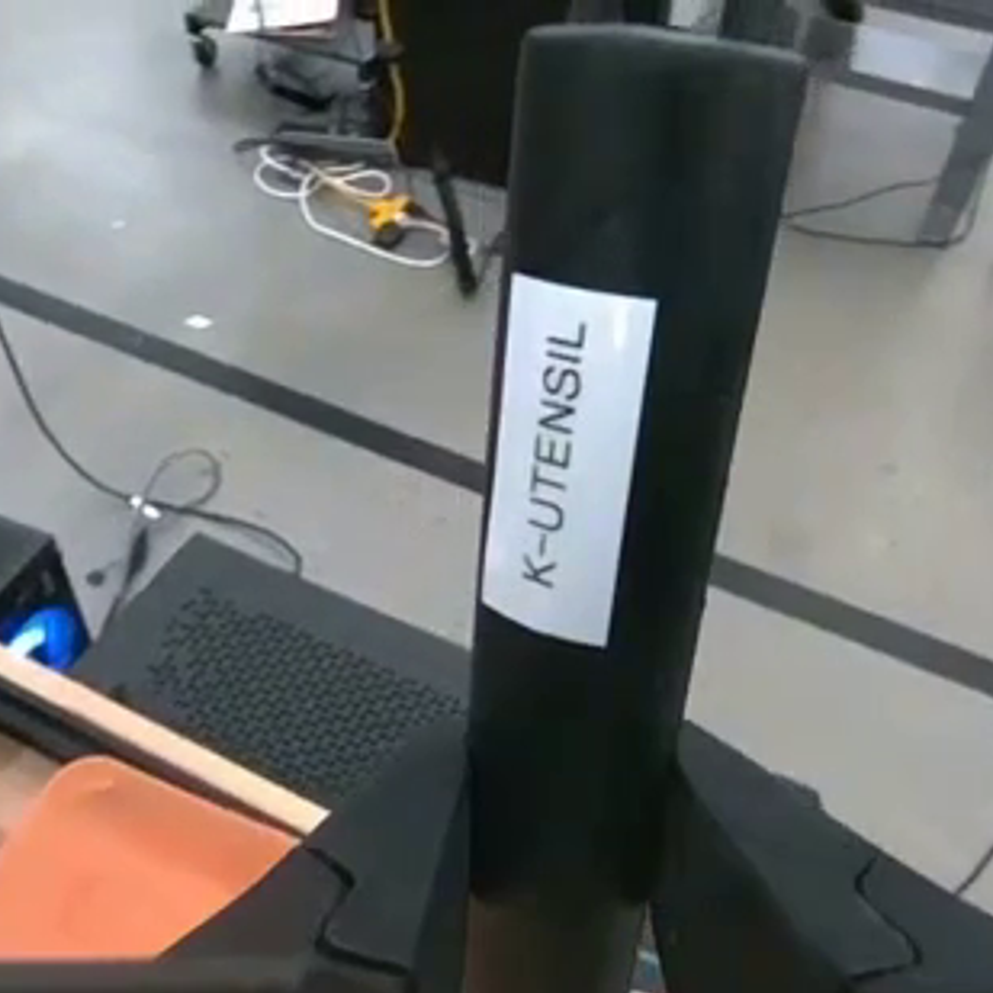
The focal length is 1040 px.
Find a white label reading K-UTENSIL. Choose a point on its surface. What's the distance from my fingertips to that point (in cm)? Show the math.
Where the fingertips would meet: pixel (575, 761), depth ~ 10.9 cm
White label reading K-UTENSIL: pixel (573, 371), depth ~ 7.7 cm
Forward = object depth - fingertip depth = 7.7 - 10.9 = -3.2 cm
Right of the fingertips ~ -0.3 cm
Down from the fingertips ~ -3.4 cm
Total distance = sqrt(forward**2 + right**2 + down**2) = sqrt((-3.2)**2 + (-0.3)**2 + (-3.4)**2) = 4.7 cm
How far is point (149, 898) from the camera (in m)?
0.463
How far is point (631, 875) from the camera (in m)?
0.097
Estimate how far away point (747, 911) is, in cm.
7.5
